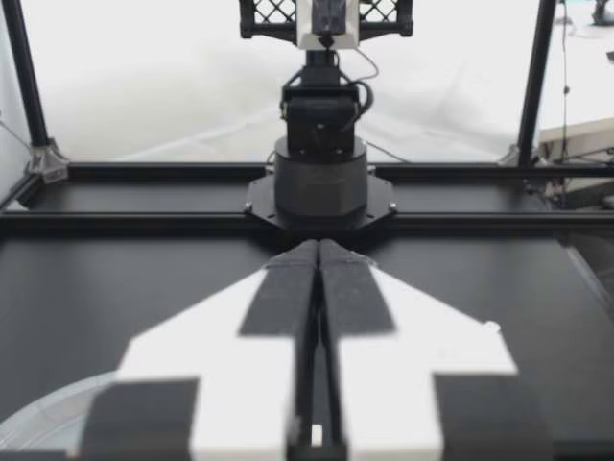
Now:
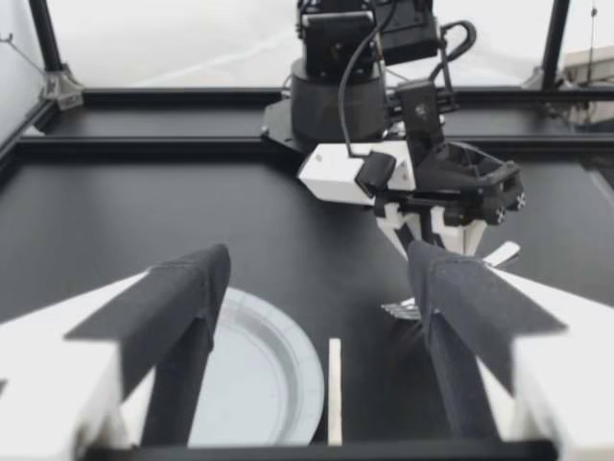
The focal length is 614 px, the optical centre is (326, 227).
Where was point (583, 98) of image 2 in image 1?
[557, 174]
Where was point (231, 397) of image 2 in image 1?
out of view
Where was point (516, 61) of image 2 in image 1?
[494, 139]
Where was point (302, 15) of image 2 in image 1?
[285, 96]
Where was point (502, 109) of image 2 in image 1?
[480, 184]
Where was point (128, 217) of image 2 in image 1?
[109, 295]
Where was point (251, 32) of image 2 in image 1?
[237, 108]
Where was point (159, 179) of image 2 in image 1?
[142, 255]
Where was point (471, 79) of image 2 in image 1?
[451, 155]
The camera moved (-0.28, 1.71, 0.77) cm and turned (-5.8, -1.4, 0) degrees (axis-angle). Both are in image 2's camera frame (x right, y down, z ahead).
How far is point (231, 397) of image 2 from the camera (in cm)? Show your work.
Match in image 1: out of view, so can't triangulate
Depth ≈ 45.7 cm
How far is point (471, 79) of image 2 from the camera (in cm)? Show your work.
Match in image 1: (451, 155)
Lens distortion: small
With the camera's turn undone = (451, 155) rotated by (5.8, 1.4, 0) degrees = (469, 90)
Shift in y = 90 − 79 = 11 px
Pixels from centre = 90 − 227 = -137 px
Depth = (focal length × move down − pixels from centre × move ahead) ÷ shift = (614 × 1.71 − (-137) × 0.77) ÷ 11 = (1049.94 − (-105.49)) ÷ 11 = 1155.43 ÷ 11 = 105.0 cm
